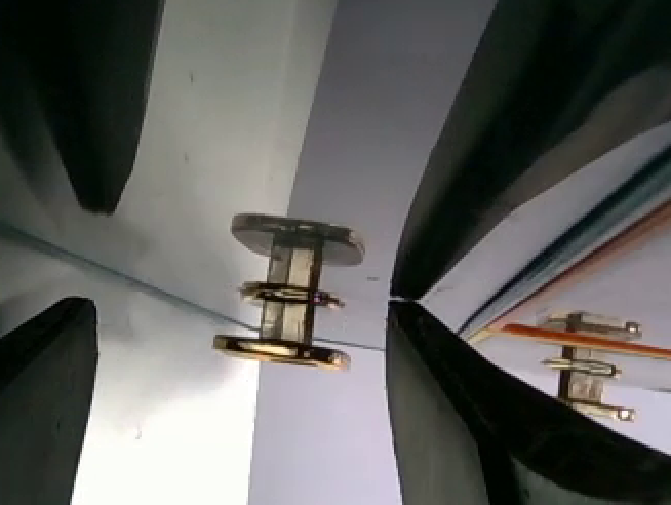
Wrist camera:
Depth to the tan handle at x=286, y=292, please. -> 152 millimetres
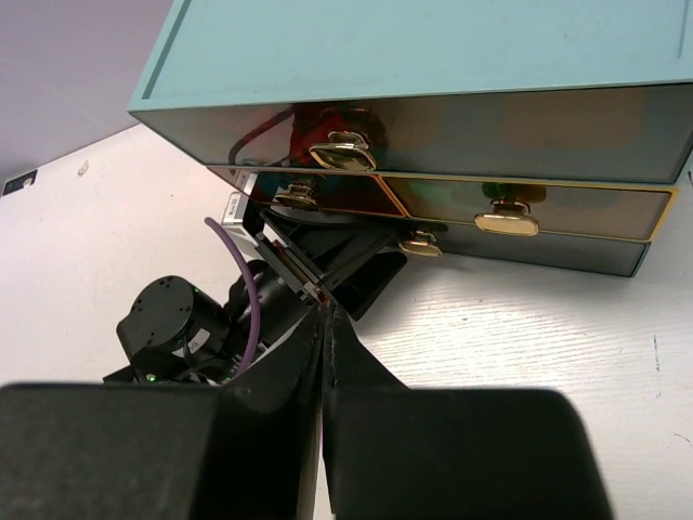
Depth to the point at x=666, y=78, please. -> 144 millimetres
